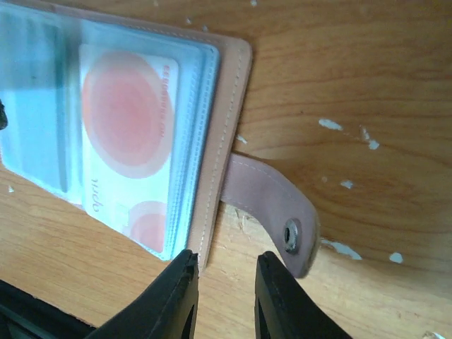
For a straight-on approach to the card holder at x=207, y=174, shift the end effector 0.9cm left and 1.9cm up.
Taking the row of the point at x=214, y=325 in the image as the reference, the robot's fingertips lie above it.
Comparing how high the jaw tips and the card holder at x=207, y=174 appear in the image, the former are lower.
